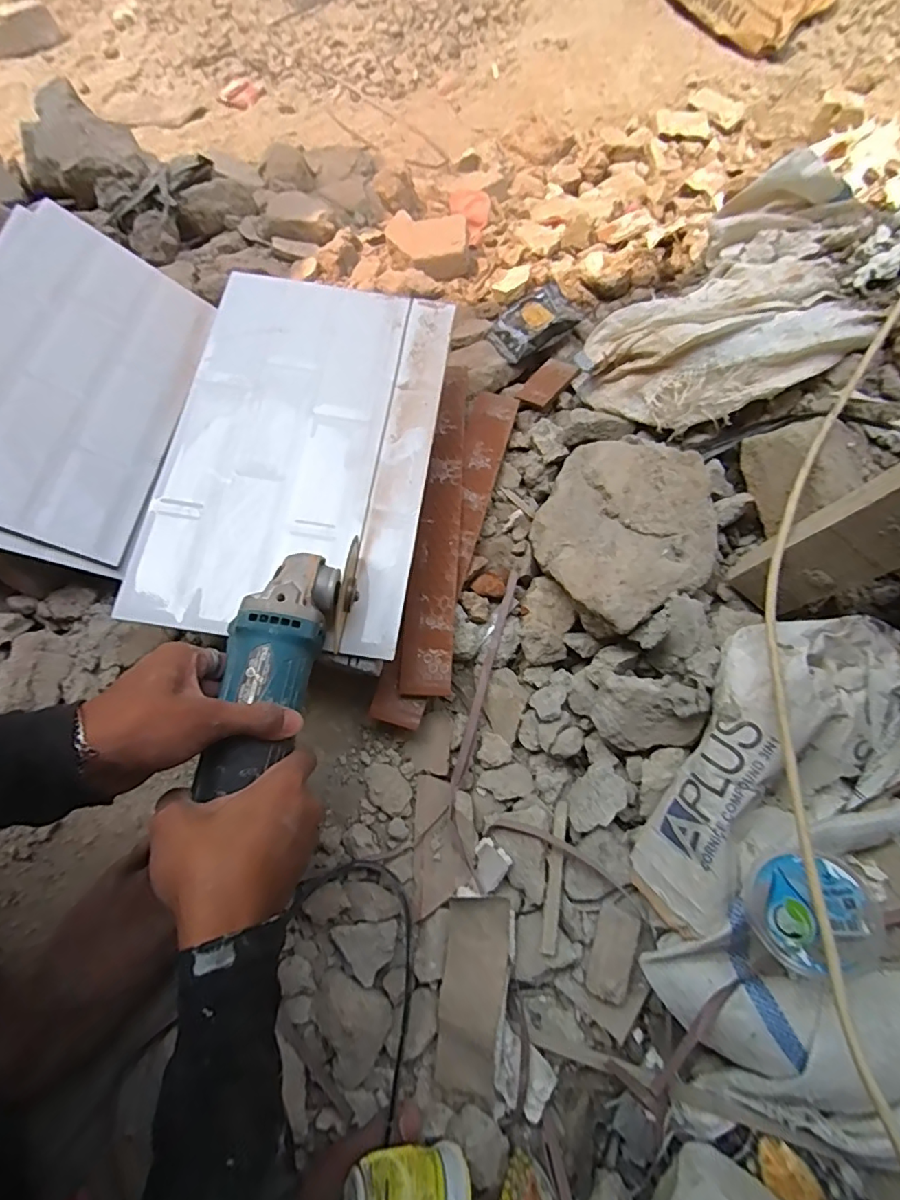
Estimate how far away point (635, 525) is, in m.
0.494
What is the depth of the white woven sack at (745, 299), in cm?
55.3
